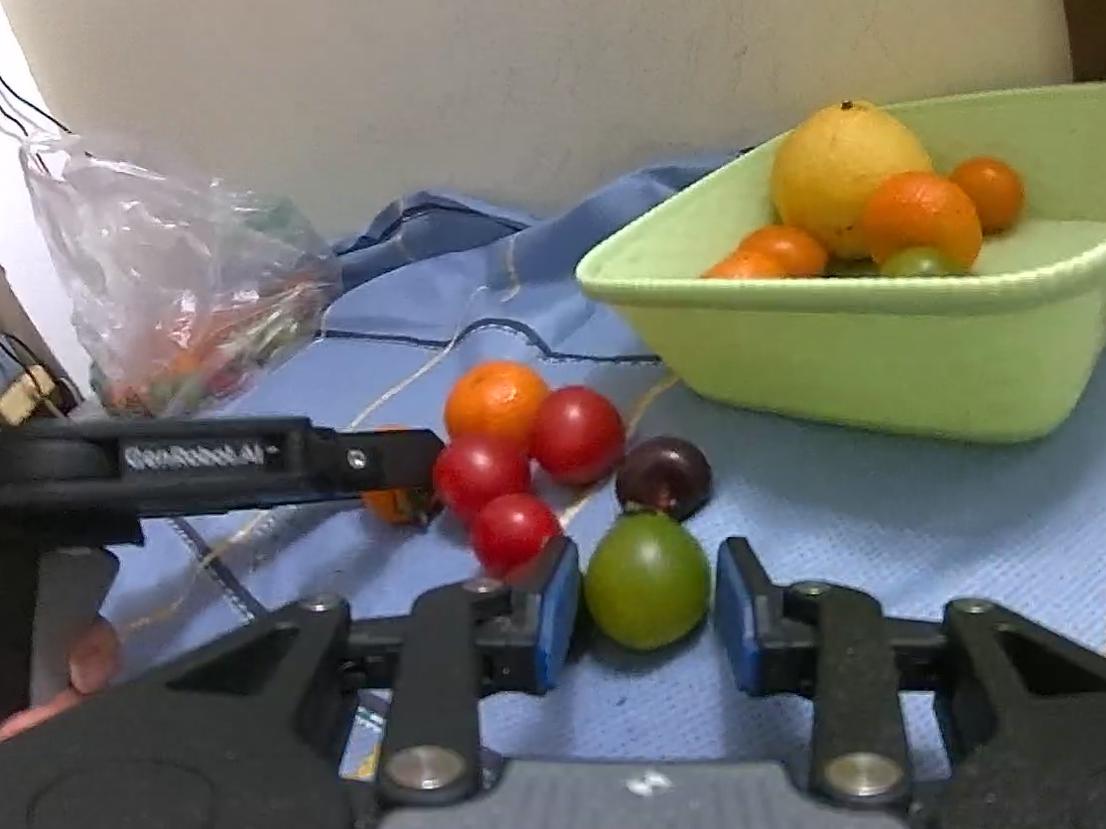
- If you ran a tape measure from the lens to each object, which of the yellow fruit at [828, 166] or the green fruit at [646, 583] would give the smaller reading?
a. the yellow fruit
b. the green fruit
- b. the green fruit
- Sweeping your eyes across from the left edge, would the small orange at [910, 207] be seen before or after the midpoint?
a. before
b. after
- b. after
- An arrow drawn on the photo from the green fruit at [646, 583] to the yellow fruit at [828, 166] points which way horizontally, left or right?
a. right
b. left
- a. right
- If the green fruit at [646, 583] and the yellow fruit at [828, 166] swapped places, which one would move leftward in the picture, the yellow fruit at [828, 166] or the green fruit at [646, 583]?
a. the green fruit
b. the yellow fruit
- b. the yellow fruit
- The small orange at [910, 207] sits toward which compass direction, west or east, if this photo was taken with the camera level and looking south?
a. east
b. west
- b. west
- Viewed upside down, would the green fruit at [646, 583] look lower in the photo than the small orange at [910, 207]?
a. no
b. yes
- a. no
